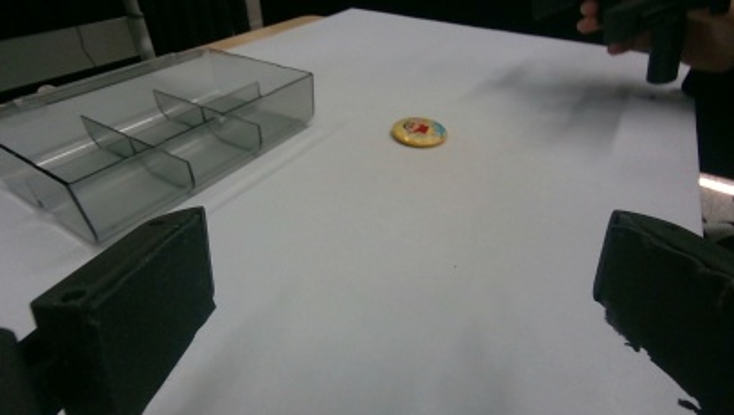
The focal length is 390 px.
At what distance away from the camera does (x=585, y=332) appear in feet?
0.573

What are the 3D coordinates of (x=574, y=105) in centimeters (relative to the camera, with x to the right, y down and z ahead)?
(19.8, -9.8, 37.3)

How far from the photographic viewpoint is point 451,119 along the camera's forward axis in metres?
0.344

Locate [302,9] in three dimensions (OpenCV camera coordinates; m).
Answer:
(-0.160, -0.489, 0.964)

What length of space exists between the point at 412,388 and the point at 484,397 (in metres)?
0.028

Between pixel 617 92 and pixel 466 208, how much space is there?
27.4 centimetres

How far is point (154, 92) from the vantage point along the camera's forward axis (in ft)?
1.044

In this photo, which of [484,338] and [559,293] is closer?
[484,338]

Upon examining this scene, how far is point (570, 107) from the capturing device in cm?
36.8

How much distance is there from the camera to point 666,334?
2.85 inches

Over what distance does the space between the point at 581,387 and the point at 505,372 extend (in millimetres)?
29

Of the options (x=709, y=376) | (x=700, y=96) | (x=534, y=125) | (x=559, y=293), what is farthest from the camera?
(x=700, y=96)

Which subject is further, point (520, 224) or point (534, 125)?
point (534, 125)

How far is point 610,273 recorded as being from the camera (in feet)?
0.275

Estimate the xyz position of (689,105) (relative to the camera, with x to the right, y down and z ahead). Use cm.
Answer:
(31.1, -9.8, 37.4)

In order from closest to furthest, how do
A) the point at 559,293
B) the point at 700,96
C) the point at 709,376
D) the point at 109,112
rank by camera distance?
the point at 709,376 → the point at 559,293 → the point at 109,112 → the point at 700,96

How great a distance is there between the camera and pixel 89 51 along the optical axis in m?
1.372

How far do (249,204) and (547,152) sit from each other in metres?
0.223

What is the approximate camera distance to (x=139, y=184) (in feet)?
0.694

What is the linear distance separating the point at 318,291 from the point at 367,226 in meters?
0.054

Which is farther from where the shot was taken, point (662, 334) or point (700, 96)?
point (700, 96)

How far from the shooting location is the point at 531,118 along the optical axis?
1.143ft

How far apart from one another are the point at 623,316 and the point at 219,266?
179 mm
